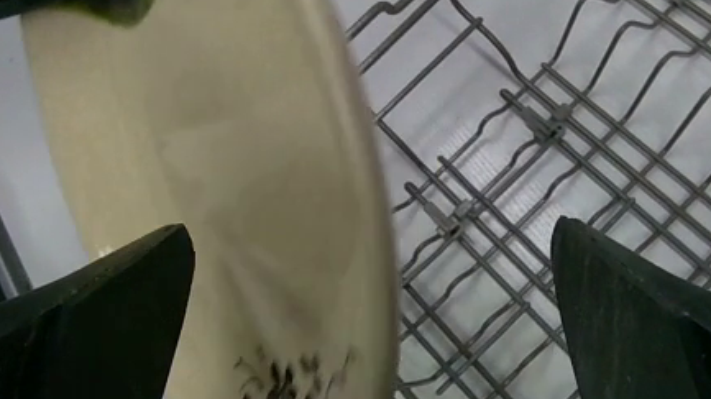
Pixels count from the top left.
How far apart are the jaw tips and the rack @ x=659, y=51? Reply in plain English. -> Measured at the fingertips, my distance to the rack @ x=659, y=51 is 305mm.
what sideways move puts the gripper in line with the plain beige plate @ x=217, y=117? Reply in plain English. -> Laterally, the plain beige plate @ x=217, y=117 lies away from the gripper tips by 34mm left.
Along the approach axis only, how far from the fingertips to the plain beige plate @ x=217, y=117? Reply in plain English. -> The plain beige plate @ x=217, y=117 lies ahead of the gripper tips, along the gripper axis, by 17mm.
